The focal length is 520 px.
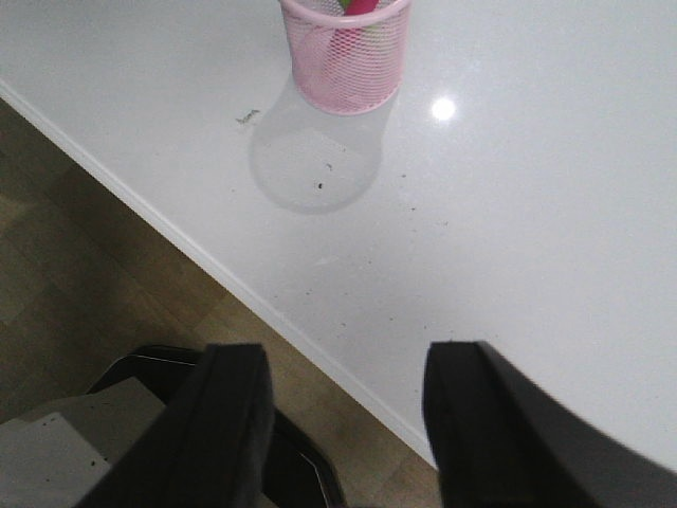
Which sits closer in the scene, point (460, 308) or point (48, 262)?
point (460, 308)

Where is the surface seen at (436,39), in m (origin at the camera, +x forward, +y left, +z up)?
(0.392, -0.076, 0.151)

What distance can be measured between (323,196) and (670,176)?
0.234 meters

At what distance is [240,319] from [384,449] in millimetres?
413

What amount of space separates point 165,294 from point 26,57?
856 mm

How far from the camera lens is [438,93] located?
0.378 m

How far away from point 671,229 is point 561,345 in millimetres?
110

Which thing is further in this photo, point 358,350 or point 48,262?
point 48,262

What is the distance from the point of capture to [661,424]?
0.307 metres

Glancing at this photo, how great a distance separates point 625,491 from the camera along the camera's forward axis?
0.221 ft

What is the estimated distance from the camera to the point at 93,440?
0.723 metres

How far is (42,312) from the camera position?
1.202 m

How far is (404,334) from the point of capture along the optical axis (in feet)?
1.074

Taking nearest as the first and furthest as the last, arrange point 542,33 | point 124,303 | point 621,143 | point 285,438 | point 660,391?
point 660,391, point 621,143, point 542,33, point 285,438, point 124,303

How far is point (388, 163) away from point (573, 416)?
0.291m

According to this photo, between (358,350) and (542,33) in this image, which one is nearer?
(358,350)

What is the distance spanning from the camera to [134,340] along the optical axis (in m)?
1.175

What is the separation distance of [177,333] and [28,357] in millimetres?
337

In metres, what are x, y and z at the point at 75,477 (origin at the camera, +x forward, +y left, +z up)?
(0.673, 0.332, -0.302)

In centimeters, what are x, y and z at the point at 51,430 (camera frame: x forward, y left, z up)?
(69.1, 37.3, -24.8)

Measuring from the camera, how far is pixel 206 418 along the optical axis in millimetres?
88

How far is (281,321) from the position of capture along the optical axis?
0.334m

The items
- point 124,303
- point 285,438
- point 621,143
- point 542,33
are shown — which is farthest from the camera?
point 124,303
